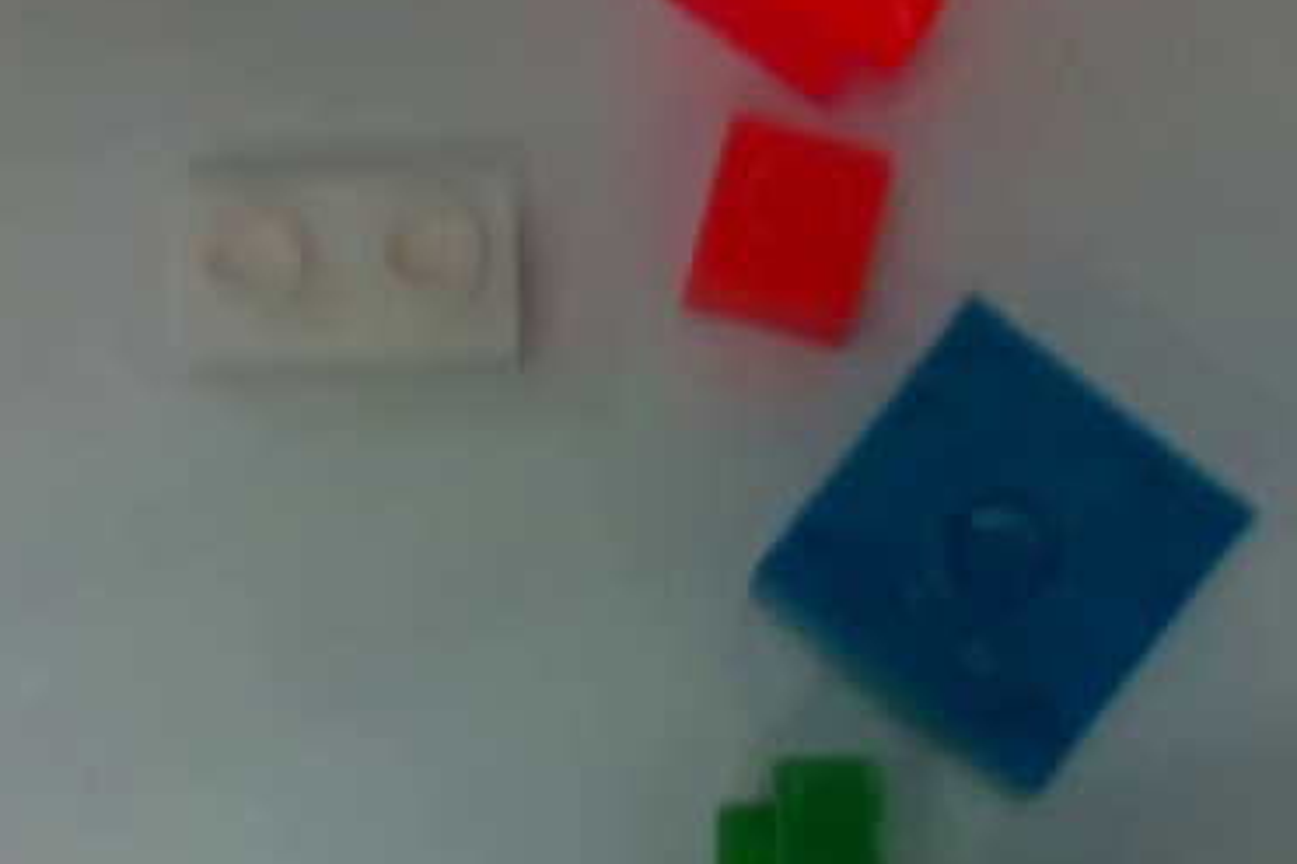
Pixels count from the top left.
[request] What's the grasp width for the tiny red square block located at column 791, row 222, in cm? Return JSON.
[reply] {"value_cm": 1.6}
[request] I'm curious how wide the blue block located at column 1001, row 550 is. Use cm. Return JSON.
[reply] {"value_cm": 3.1}
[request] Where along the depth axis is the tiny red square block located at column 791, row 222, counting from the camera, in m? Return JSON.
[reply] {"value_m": 0.192}
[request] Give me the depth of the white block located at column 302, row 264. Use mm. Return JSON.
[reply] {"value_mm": 192}
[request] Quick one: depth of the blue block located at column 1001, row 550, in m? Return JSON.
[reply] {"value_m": 0.188}
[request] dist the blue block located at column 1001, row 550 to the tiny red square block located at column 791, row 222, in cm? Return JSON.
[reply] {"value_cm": 3.5}
